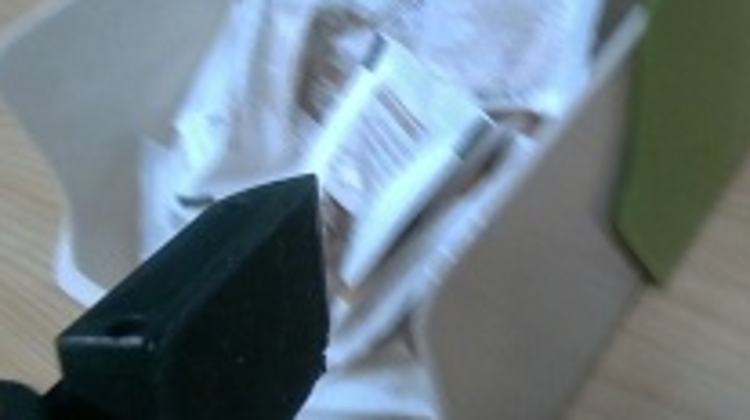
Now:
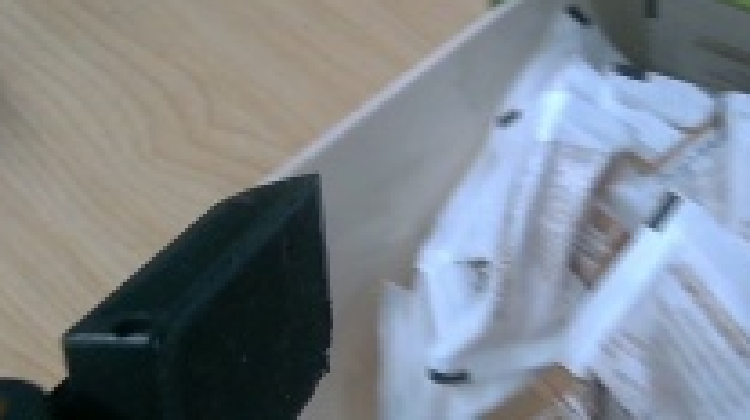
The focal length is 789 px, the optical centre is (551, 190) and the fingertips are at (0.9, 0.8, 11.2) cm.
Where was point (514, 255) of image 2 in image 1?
[241, 95]
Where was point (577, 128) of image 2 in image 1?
out of view
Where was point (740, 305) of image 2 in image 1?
[418, 104]
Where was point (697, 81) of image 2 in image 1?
out of view
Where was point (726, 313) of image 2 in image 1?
[407, 111]
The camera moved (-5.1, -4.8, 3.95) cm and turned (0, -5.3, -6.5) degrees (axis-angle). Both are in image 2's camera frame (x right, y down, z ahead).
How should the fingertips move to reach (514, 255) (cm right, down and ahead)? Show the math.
Same point in image 1: (241, 95)
Lens distortion: small
With the camera's turn undone = (241, 95) rotated by (0, 5.3, 6.5) degrees = (335, 69)
Shift in y = 69 − 255 = -186 px
Pixels from centre = 69 − 190 = -121 px
Depth = (focal length × move down − pixels from centre × move ahead) / shift = (789 × (-4.8) − (-121) × 3.95) / (-186) = (-3787.2 − (-477.95)) / (-186) = -3309.25 / (-186) = 17.8 cm
Right of the camera = (x − centre x) × depth / focal length = (514 − 551) × 17.8 / 789 = -0.8 cm
Down from the camera = (y − centre y) × depth / focal length = (255 − 190) × 17.8 / 789 = 1.5 cm
From the fingertips = (right, down, depth) − fingertips = (-0.8, 1.5, 17.8) − (0.9, 0.8, 11.2) = (-1.7, 0.7, 6.6) cm
Would closing now pinch that exact spot? no
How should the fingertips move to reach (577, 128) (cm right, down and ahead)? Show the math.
Same point in image 1: out of view, so can't triangulate
Depth ≈ 18.0 cm
Right of the camera = (x − centre x) × depth / focal length = (577 − 551) × 18.0 / 789 = 0.6 cm
Down from the camera = (y − centre y) × depth / focal length = (128 − 190) × 18.0 / 789 = -1.4 cm
From the fingertips = (right, down, depth) − fingertips = (0.6, -1.4, 18.0) − (0.9, 0.8, 11.2) = (-0.3, -2.2, 6.8) cm
Would closing now pinch that exact spot? no
